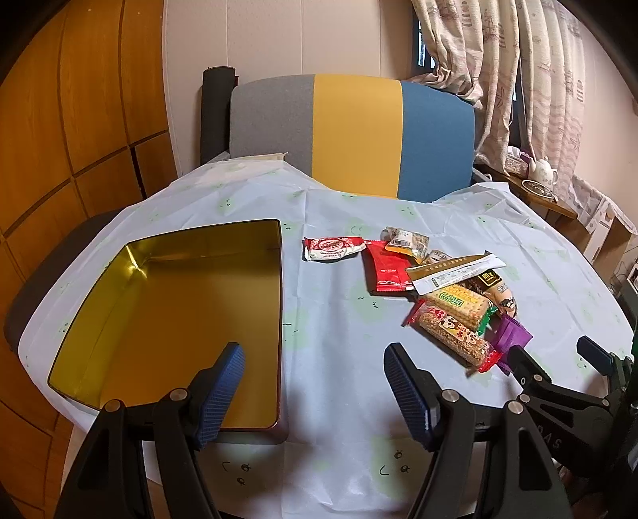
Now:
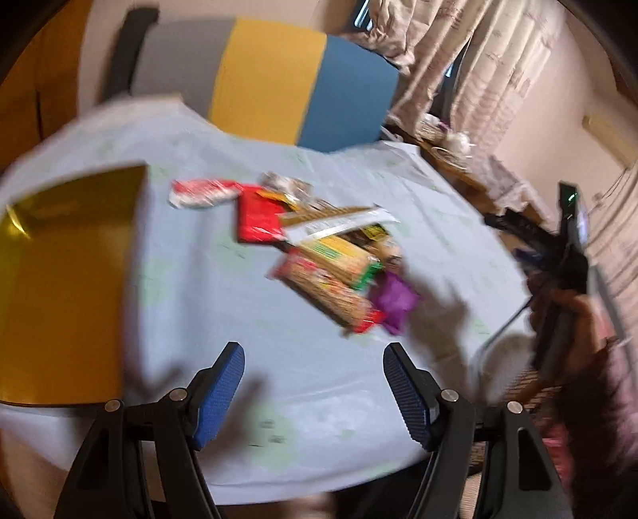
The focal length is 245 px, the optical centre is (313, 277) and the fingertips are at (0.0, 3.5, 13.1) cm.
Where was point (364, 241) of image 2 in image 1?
[480, 287]
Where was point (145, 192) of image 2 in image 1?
[280, 247]
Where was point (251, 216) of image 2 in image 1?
[381, 270]
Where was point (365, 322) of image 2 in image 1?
[486, 362]
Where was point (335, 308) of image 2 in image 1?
[461, 351]
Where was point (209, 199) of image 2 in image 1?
[338, 254]
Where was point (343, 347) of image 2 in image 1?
[468, 386]
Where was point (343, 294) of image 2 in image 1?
[467, 337]
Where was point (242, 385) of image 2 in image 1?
[379, 420]
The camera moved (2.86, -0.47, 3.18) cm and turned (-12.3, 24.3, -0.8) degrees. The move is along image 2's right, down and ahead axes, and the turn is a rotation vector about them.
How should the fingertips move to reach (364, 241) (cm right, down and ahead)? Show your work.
In image 1: (480, 287)
Lens distortion: too large to triangulate
Depth by eye ≈ 30.9 cm
Right of the camera ≈ 6.6 cm
Down from the camera ≈ -4.7 cm
Offset = (right, down, depth) - fingertips = (6.6, -4.7, 30.9) - (0.0, 3.5, 13.1) = (6.6, -8.2, 17.8) cm
Between the fingers? no
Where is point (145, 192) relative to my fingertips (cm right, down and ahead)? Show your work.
In image 1: (280, 247)
Lens distortion: too large to triangulate
Depth by eye ≈ 22.6 cm
Right of the camera ≈ -19.9 cm
Down from the camera ≈ -10.1 cm
Offset = (right, down, depth) - fingertips = (-19.9, -10.1, 22.6) - (0.0, 3.5, 13.1) = (-19.9, -13.6, 9.5) cm
Between the fingers? no
